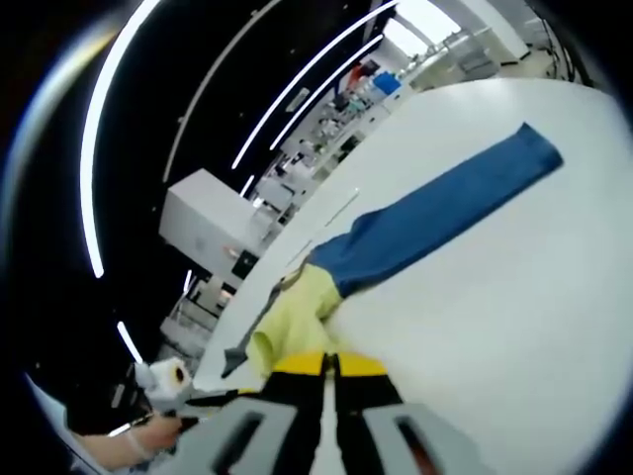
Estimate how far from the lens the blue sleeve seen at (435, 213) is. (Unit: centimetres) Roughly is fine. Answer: 20 cm.
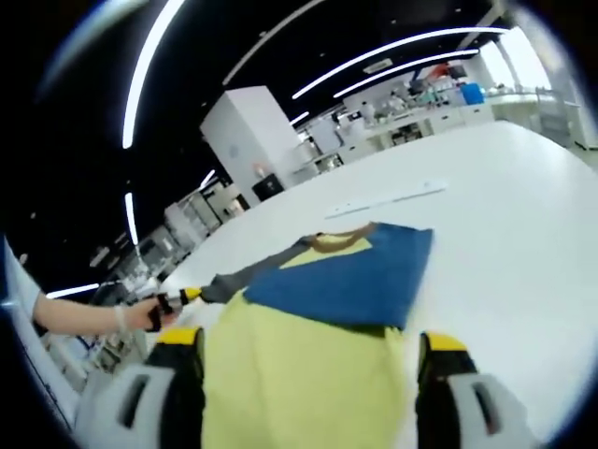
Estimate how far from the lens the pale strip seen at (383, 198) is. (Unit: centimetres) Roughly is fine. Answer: 41 cm.
